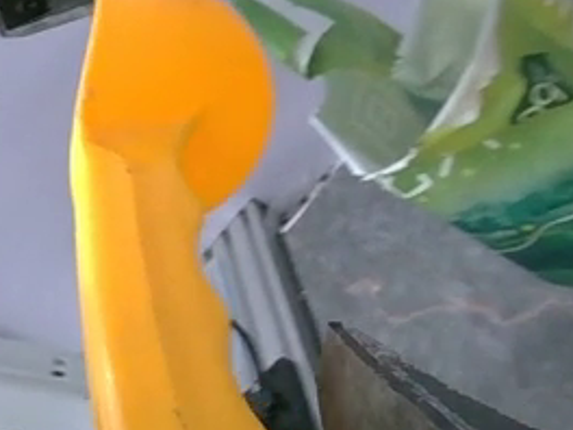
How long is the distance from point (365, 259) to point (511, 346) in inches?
6.91

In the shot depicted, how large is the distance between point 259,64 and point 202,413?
0.10 m

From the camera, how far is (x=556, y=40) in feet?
1.40

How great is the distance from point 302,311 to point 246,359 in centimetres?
7.0

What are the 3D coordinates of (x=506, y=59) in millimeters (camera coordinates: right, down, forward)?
(86, -63, 406)

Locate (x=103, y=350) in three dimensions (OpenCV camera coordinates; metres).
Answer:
(-0.028, 0.021, 0.140)

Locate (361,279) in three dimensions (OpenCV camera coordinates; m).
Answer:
(0.055, 0.051, 0.775)

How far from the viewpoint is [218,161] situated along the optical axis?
20.0 centimetres

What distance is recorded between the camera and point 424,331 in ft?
2.27

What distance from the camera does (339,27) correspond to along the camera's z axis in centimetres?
42.9

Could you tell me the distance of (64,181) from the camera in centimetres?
90.3

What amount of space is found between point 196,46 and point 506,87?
235 millimetres

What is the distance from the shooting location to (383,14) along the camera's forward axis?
2.860 ft

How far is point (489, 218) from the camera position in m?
0.48

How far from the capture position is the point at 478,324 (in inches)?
25.85

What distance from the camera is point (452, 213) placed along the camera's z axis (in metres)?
0.49
